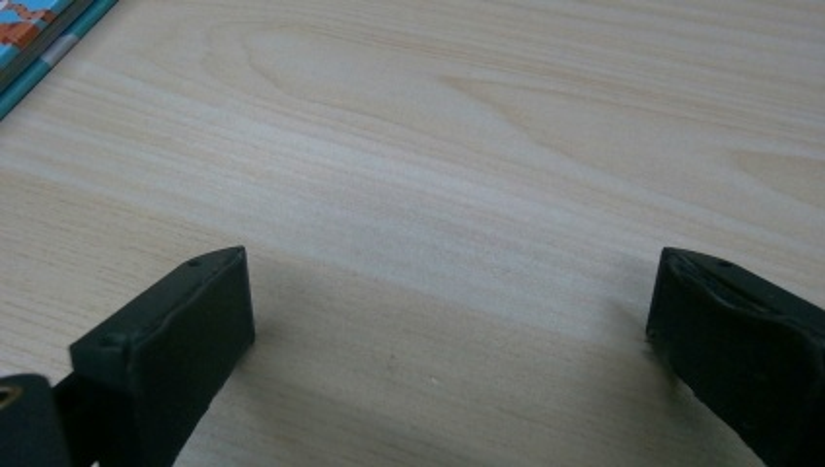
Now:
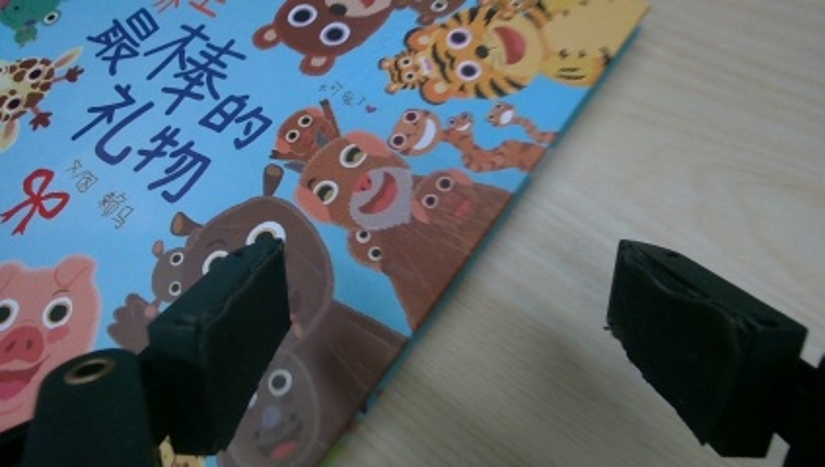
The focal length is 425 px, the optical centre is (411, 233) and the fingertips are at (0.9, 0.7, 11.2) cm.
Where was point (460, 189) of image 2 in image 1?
out of view
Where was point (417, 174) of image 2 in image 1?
out of view
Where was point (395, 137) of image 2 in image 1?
out of view
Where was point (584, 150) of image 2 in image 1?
[110, 34]
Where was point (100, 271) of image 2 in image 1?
out of view
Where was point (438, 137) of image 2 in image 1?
out of view
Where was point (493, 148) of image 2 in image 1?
out of view
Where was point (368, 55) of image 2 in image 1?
out of view
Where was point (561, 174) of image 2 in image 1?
[84, 55]
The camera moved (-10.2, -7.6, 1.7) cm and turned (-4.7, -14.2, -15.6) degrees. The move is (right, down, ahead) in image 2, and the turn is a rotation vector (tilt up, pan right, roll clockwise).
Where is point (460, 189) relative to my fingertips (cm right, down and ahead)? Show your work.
Match in image 1: out of view, so can't triangulate
Estimated depth: about 13.2 cm
Right of the camera = (x - centre x) * depth / focal length = (460 - 411) * 13.2 / 425 = 1.5 cm
Down from the camera = (y - centre y) * depth / focal length = (189 - 233) * 13.2 / 425 = -1.4 cm
From the fingertips = (right, down, depth) - fingertips = (1.5, -1.4, 13.2) - (0.9, 0.7, 11.2) = (0.6, -2.1, 2.0) cm
Between the fingers? no
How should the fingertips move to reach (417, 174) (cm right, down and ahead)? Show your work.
Match in image 1: out of view, so can't triangulate
Estimated depth: about 13.5 cm
Right of the camera = (x - centre x) * depth / focal length = (417 - 411) * 13.5 / 425 = 0.2 cm
Down from the camera = (y - centre y) * depth / focal length = (174 - 233) * 13.5 / 425 = -1.9 cm
From the fingertips = (right, down, depth) - fingertips = (0.2, -1.9, 13.5) - (0.9, 0.7, 11.2) = (-0.7, -2.6, 2.3) cm
Between the fingers? no
